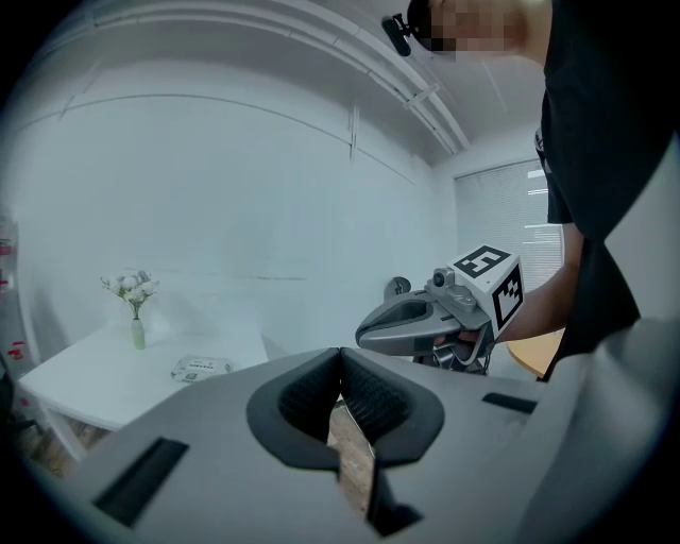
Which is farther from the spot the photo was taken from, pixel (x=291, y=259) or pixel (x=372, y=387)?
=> Pixel (x=291, y=259)
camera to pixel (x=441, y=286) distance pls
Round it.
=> 0.2 m
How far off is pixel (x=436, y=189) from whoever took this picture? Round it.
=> 2.0 m
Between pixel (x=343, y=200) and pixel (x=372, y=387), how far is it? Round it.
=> 1.3 m
